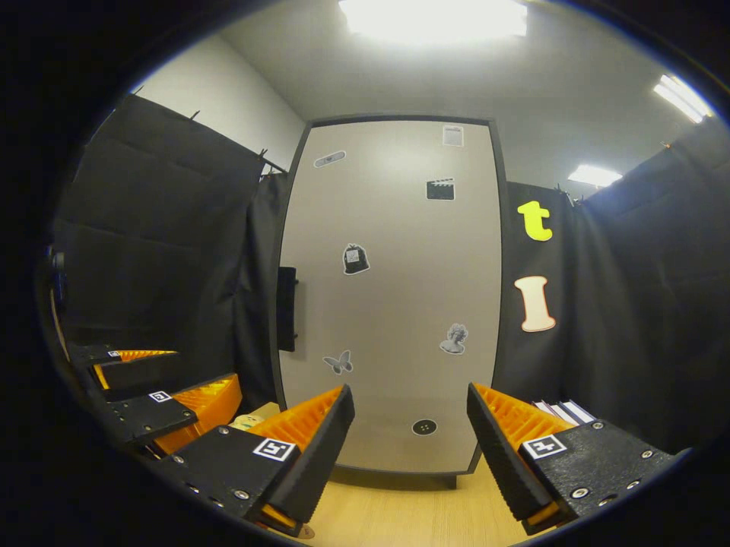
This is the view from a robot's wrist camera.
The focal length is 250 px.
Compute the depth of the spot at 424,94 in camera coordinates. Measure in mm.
I'd estimate 1440 millimeters.
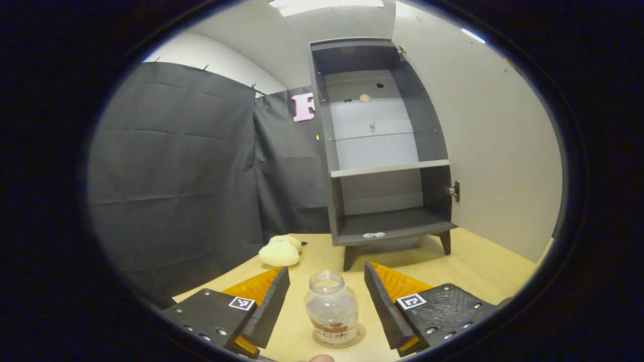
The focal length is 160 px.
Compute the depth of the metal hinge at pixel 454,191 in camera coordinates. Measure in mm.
I'd estimate 310 millimeters.
